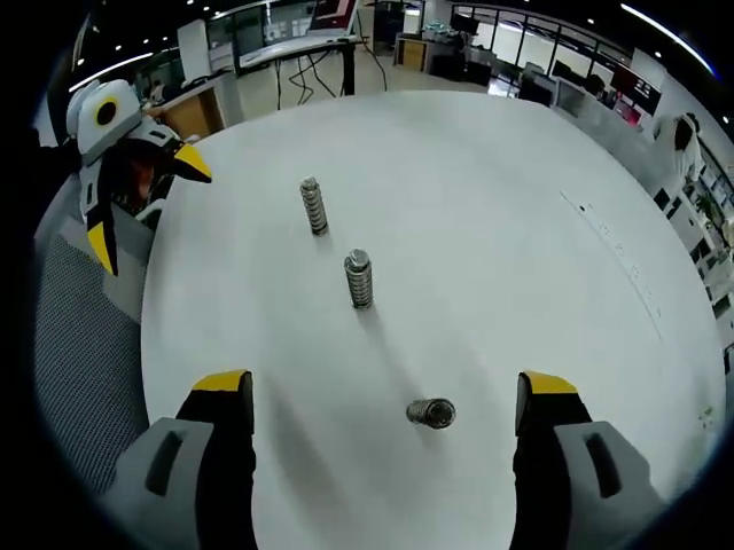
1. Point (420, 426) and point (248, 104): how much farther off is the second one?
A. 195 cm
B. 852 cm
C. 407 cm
A
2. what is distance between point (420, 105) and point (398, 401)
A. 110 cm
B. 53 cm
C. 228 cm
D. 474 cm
B
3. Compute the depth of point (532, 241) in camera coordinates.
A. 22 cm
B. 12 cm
A
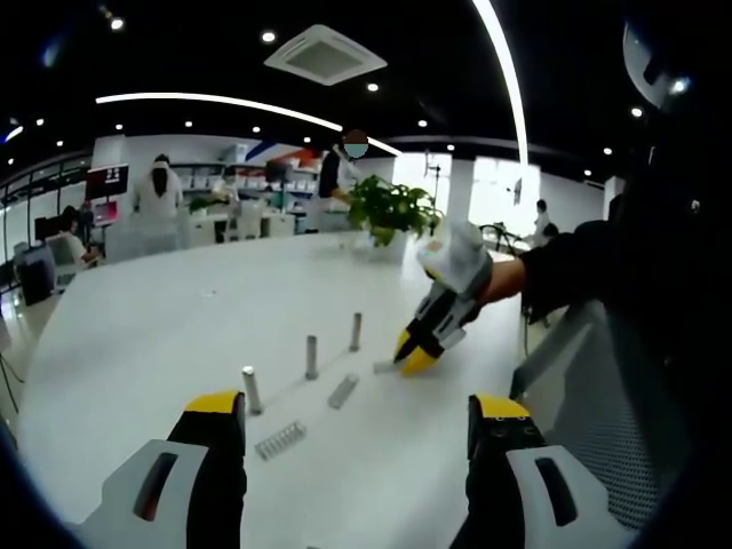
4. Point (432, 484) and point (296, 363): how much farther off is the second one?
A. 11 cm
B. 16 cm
B
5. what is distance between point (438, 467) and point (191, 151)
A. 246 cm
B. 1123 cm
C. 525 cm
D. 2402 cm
C
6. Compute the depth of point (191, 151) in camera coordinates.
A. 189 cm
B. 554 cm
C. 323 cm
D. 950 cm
C
